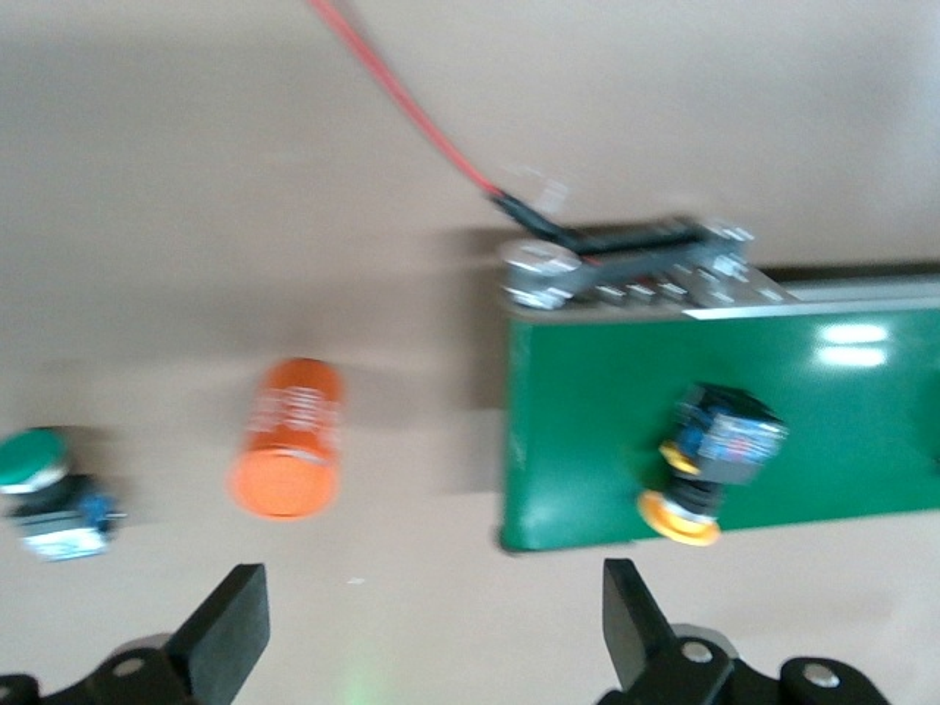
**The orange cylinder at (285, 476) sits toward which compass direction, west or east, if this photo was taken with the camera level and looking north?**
West.

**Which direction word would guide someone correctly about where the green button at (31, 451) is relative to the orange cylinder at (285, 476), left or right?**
Left.

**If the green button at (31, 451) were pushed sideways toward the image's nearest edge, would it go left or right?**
Left.

